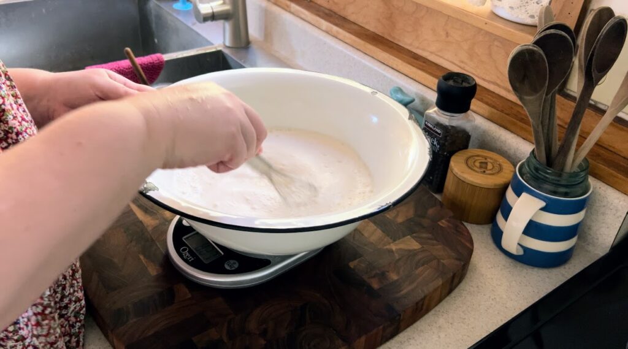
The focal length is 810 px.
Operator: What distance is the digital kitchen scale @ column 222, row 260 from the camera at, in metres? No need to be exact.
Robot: About 1.01 m
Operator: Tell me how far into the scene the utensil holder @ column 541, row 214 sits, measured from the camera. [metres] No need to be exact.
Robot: About 1.03 m
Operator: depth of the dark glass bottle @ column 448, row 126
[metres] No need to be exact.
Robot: About 1.14 m
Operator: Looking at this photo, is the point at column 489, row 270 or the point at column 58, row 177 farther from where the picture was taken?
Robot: The point at column 489, row 270
